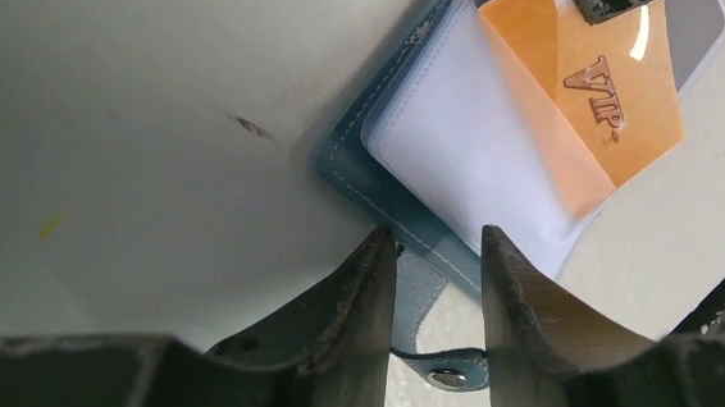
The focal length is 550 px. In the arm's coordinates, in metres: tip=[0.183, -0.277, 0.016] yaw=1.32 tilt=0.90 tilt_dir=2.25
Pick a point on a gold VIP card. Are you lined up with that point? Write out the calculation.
Gold VIP card: at (588, 73)
Going straight down, the gripper lands at: (421, 231)
Gap right in the picture ≈ 0.056 m
Gap up in the picture ≈ 0.042 m
Picture right, in the arm's axes = (cos(yaw), sin(yaw)) = (cos(1.32), sin(1.32)) = (0.248, 0.969)
Picture up, in the arm's axes = (-sin(yaw), cos(yaw)) = (-0.969, 0.248)
Move = gap right × picture right + gap up × picture up = 0.056 × (0.248, 0.969) + 0.042 × (-0.969, 0.248) = (-0.027, 0.065) m
New position = tip + move = (0.183, -0.277) + (-0.027, 0.065) = (0.156, -0.212) m
Length of the move = √((-0.027)² + 0.065²) = 0.070 m
Lined up (within 0.02 m)? 0.070 ≥ 0.02, so no
